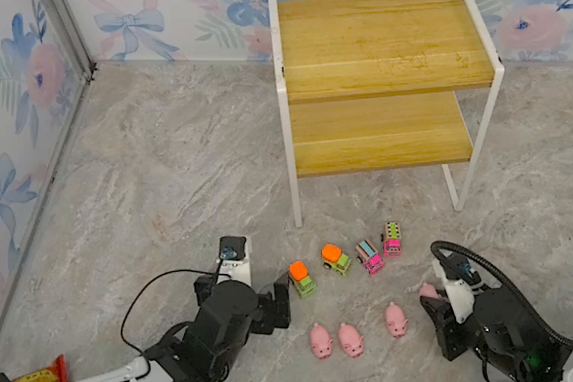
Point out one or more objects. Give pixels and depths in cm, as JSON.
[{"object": "pink toy truck green top", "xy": [393, 243], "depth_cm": 93.3}, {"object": "pink toy truck blue top", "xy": [366, 252], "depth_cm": 92.2}, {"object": "wooden two-tier shelf white frame", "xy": [361, 72], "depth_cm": 76.1}]
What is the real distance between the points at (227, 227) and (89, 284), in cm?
23.5
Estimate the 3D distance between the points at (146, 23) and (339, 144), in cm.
53.9
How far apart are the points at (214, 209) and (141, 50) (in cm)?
44.2
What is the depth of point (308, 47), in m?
0.785
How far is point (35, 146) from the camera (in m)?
1.077
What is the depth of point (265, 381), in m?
0.832
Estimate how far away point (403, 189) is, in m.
1.036
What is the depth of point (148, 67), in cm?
122.6
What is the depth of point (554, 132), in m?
1.117
